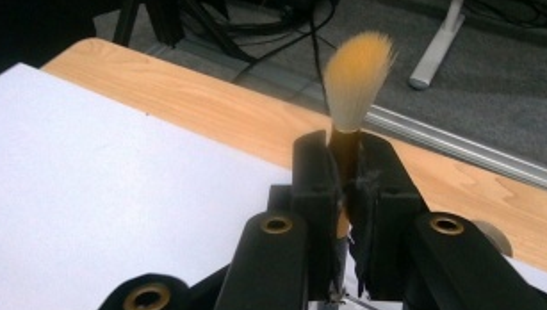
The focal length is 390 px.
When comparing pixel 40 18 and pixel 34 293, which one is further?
pixel 40 18

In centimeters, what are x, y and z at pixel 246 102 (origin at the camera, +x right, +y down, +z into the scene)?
(-3.0, -6.2, 45.6)

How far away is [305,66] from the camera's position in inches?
56.85

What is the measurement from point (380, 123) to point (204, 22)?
727 millimetres

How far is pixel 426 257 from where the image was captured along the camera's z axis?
0.065 m

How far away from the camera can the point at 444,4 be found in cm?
164.1

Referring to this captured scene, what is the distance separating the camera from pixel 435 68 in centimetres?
132.9

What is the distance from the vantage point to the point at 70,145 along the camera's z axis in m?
0.399

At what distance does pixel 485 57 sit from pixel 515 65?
0.110 meters

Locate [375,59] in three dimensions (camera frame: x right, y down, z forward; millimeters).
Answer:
(22, -20, 81)

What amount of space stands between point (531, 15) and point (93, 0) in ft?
5.698

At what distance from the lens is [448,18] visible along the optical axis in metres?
1.433

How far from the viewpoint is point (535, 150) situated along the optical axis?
1136 mm

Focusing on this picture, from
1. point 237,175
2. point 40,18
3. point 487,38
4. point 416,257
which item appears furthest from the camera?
point 487,38

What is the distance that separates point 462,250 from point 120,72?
506 millimetres

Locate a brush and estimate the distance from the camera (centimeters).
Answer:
(357,70), 8.2 centimeters

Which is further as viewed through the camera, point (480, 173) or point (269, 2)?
point (269, 2)

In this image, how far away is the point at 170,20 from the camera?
1.481 m
